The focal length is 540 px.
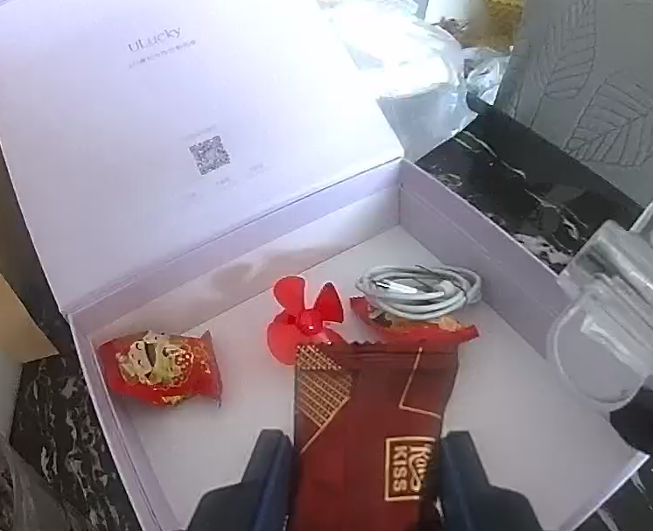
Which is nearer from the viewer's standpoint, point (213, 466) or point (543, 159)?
point (213, 466)

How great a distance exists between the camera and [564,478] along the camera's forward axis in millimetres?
233

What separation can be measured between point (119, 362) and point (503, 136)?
35.9 cm

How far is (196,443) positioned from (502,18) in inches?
93.90

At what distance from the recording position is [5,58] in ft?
0.921

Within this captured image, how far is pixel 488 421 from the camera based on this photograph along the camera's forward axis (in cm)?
26.0

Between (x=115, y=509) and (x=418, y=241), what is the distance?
0.813ft

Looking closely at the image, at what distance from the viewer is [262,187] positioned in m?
0.303

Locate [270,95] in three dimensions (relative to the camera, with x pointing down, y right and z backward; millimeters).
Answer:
(-103, -35, -315)

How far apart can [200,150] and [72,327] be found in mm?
121

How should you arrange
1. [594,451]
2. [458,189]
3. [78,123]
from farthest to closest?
[458,189], [78,123], [594,451]

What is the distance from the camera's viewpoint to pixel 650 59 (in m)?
0.428

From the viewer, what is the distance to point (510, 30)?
2.127 metres

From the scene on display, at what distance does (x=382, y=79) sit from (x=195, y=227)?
0.516 ft

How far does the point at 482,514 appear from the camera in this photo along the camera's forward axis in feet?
0.275

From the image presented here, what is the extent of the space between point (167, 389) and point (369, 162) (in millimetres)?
177

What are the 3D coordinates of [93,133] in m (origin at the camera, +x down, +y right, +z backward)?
(-0.078, -0.136, -0.285)

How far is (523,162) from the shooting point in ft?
1.373

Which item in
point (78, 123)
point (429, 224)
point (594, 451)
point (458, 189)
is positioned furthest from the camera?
point (458, 189)

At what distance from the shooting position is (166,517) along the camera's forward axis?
8.66 inches

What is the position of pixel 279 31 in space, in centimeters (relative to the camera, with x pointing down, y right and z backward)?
(-15.3, -3.2, -32.7)

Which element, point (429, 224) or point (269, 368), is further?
point (429, 224)

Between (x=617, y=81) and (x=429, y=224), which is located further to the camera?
(x=617, y=81)
